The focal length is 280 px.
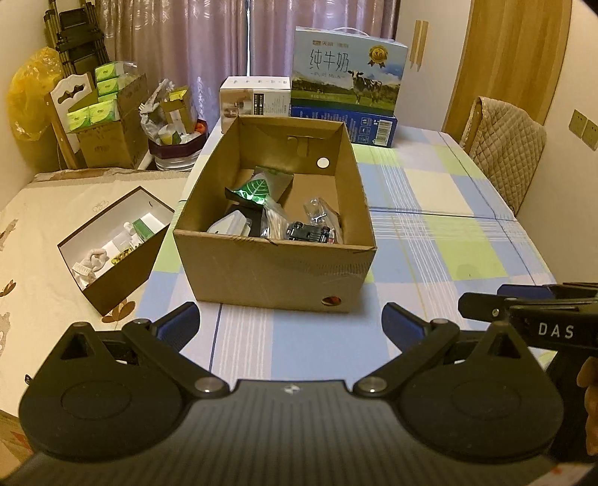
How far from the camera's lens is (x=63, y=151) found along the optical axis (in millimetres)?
1004

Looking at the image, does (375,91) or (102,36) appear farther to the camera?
(102,36)

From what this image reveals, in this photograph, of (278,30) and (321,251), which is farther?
(278,30)

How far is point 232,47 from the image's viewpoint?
1.348 m

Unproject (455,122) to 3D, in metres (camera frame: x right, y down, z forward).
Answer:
(0.588, -0.409, 0.817)

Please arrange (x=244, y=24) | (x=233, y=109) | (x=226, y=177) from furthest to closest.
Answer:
1. (x=244, y=24)
2. (x=233, y=109)
3. (x=226, y=177)

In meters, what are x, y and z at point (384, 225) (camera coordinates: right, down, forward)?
(0.171, -0.021, 0.494)

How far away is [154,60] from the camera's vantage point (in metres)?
1.358

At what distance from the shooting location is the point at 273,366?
30.5 cm

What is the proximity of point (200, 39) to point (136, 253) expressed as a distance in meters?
1.415

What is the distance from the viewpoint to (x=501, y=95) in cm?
69.8

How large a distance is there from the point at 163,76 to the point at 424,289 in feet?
6.083

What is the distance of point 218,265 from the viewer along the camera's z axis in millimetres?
300

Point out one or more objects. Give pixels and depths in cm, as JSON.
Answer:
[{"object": "green leaf-print packet", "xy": [254, 189], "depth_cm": 44.1}, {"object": "small dark-sided box", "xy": [112, 247], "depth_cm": 74.7}, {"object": "quilted cover", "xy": [508, 150], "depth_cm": 79.0}, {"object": "small black toy car", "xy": [310, 233], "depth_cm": 37.1}, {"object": "open cardboard box", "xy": [275, 224], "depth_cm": 37.7}, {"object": "white carton", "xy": [255, 99], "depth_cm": 63.9}]

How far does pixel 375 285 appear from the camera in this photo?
0.398 meters

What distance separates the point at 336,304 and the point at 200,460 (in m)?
0.317

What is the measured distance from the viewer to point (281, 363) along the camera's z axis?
30.9 cm

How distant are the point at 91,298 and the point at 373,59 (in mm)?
889
